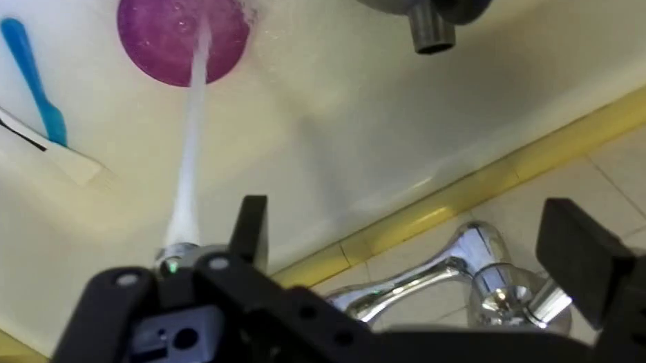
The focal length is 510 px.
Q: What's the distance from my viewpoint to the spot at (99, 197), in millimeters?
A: Looking through the camera, the spot at (99, 197) is about 619 millimeters away.
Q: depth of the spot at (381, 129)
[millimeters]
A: The spot at (381, 129) appears at a camera distance of 541 millimeters.
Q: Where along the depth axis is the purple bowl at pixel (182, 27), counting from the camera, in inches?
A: Measured from the camera, the purple bowl at pixel (182, 27) is 18.3 inches away.
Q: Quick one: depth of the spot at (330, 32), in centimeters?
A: Relative to the camera, the spot at (330, 32) sits at a depth of 53.4 centimeters.
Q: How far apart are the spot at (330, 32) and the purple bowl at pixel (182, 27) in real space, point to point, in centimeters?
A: Straight-line distance, the spot at (330, 32) to the purple bowl at pixel (182, 27): 15.6 centimeters.
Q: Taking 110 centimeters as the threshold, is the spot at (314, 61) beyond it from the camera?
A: no
